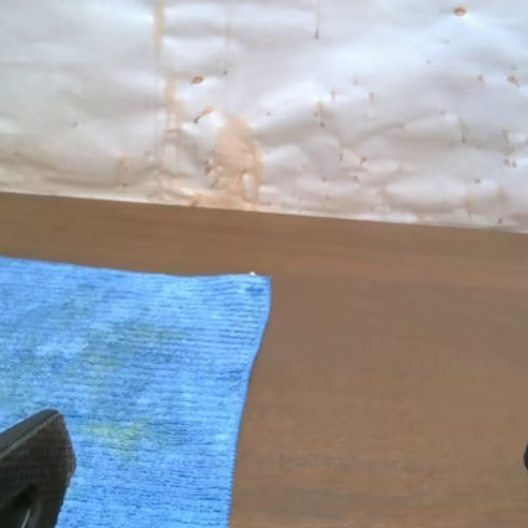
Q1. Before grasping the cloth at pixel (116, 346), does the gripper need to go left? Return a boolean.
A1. true

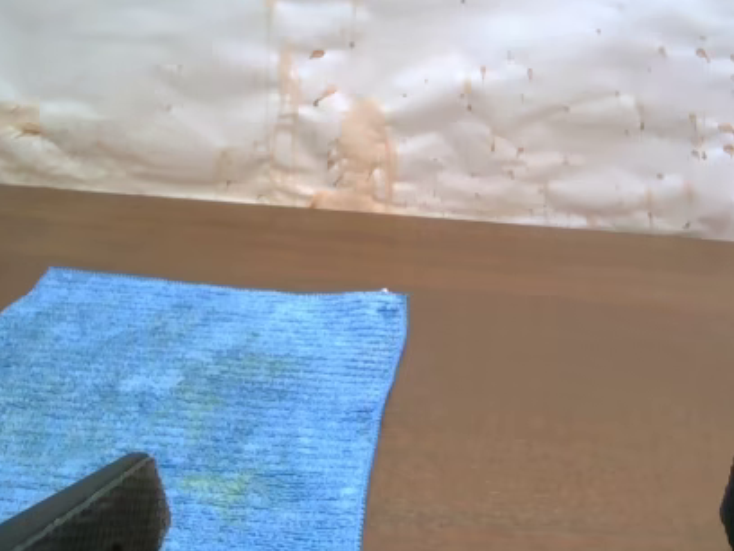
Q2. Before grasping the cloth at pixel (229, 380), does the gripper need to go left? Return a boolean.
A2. true

